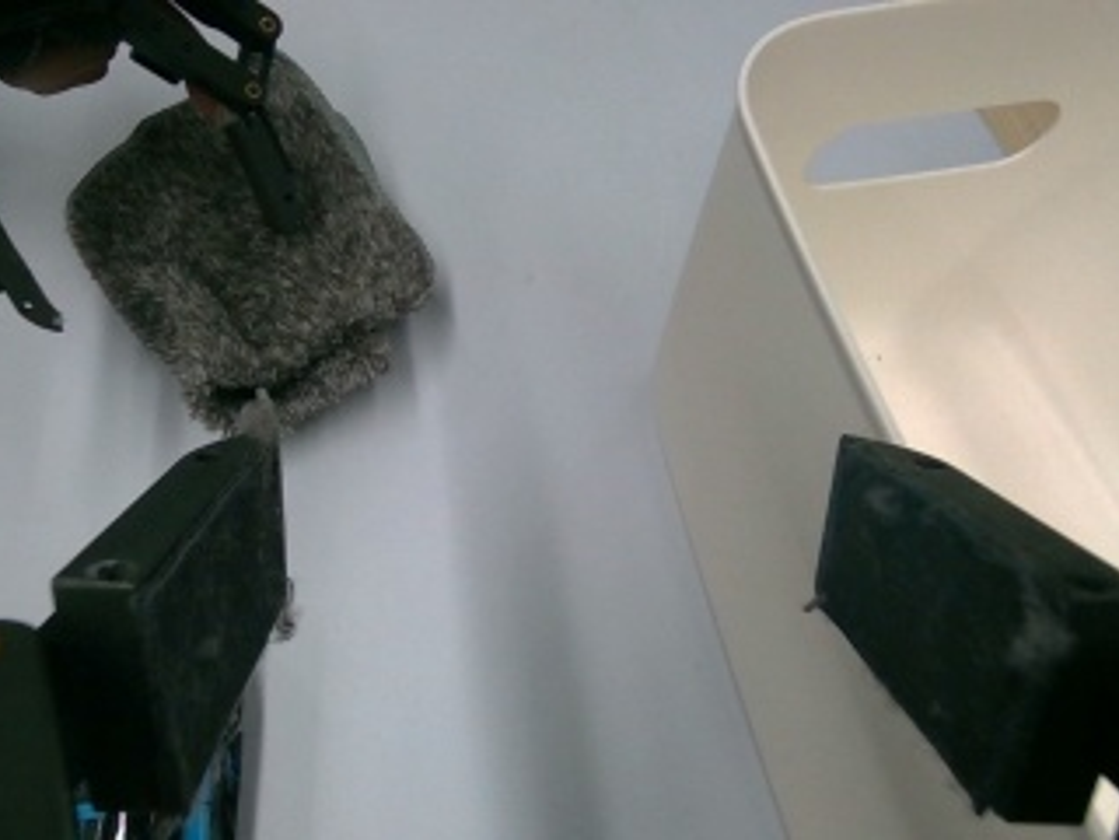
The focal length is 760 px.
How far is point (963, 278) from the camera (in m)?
0.302
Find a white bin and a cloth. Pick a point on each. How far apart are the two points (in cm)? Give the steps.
White bin: pixel (966, 313), depth ≈ 31.0 cm
Cloth: pixel (264, 309), depth ≈ 29.3 cm
Offset in the image plane ≈ 28.3 cm
Depth offset = 31.0 − 29.3 = 1.7 cm
Straight-line distance = √(offset in the image plane² + depth offset²) = √(28.3² + 1.7²) = 28.4 cm
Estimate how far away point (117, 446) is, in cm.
29.9
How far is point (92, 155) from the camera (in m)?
0.373
